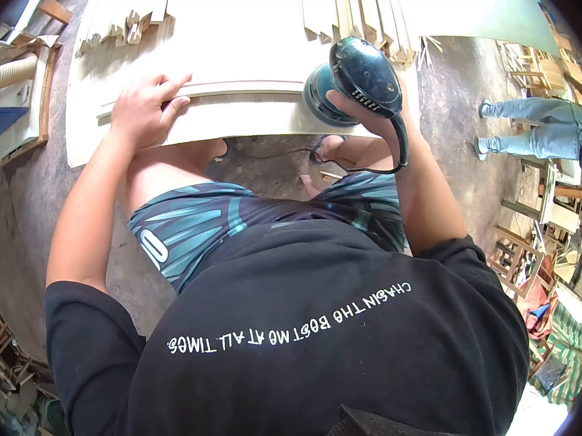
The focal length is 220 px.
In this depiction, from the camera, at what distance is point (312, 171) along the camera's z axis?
951 mm

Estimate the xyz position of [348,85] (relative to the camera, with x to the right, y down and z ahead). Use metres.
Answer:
(0.066, -0.149, 0.215)

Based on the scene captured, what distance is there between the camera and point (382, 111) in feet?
0.738

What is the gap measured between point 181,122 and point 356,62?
0.926 feet

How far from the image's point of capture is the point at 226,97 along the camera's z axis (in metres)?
0.323

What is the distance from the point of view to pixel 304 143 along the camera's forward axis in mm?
914

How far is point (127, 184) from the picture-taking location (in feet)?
1.054

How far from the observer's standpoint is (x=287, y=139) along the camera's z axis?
872 millimetres

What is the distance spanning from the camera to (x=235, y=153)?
873 millimetres

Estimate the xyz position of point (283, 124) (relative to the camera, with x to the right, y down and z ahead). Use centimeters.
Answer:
(-1.1, -16.0, 36.0)

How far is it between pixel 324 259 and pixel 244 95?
289 millimetres

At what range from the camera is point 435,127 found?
40.33 inches

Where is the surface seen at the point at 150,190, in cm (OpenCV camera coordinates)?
(-24.6, -5.0, 33.6)

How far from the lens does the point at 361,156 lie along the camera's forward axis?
0.551 m
